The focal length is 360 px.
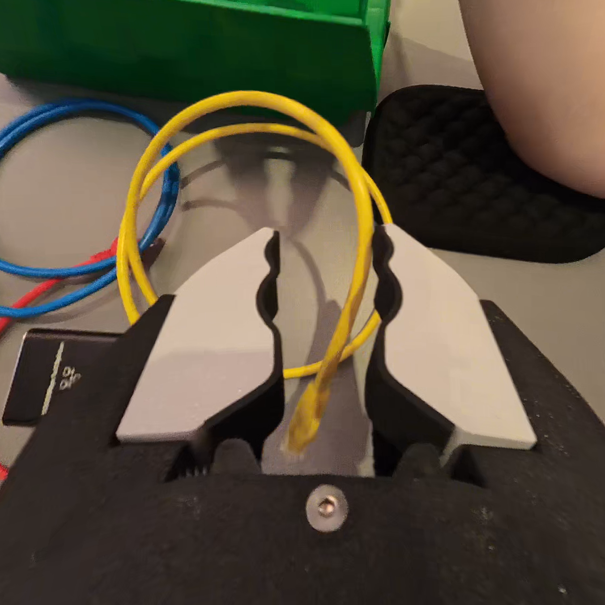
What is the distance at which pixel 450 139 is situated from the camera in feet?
0.780

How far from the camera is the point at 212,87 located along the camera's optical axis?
23.6 centimetres

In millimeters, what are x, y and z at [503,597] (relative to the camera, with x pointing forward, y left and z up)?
(45, -24, -34)

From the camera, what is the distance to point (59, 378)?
22.0 cm

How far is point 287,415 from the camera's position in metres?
0.233

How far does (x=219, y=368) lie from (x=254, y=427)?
0.013 meters

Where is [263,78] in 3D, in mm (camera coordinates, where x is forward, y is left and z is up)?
(213, 24, 142)

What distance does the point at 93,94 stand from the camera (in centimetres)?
27.0

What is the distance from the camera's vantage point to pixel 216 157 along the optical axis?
0.260 metres

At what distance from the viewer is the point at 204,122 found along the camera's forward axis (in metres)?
0.264

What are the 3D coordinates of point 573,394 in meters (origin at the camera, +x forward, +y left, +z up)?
(0.068, -0.053, -0.017)

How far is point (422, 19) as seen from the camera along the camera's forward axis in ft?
0.896

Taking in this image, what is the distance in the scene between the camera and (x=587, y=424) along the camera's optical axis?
0.209 ft

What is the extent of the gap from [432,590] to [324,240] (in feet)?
0.713

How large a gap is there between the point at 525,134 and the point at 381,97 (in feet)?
0.374

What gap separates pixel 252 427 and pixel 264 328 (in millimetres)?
21

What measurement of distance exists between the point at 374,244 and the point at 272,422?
0.079 metres
